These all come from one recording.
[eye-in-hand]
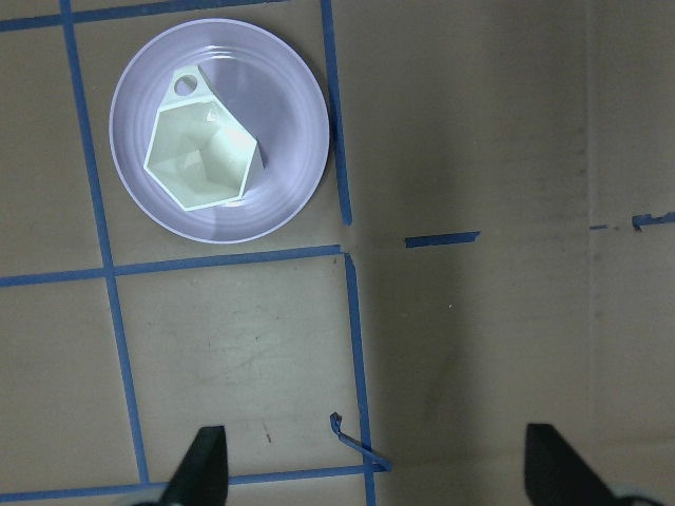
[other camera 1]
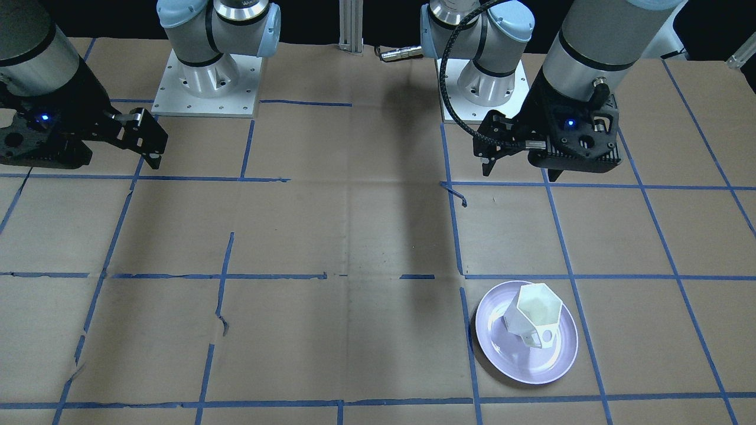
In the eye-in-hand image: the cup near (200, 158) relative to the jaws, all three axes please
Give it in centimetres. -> 14.7 to the left, 11.4 up, 31.6 forward
